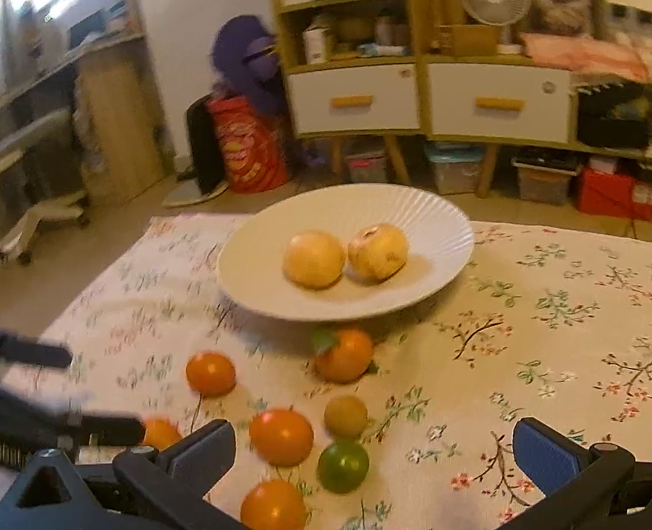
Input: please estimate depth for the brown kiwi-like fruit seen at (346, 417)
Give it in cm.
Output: 23 cm
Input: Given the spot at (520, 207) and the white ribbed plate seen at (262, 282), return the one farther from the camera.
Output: The spot at (520, 207)
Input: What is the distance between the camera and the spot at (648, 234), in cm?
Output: 87 cm
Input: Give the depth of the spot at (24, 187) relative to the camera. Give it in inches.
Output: 62 in
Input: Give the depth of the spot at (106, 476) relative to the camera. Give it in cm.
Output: 7 cm
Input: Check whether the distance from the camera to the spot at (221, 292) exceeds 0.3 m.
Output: Yep
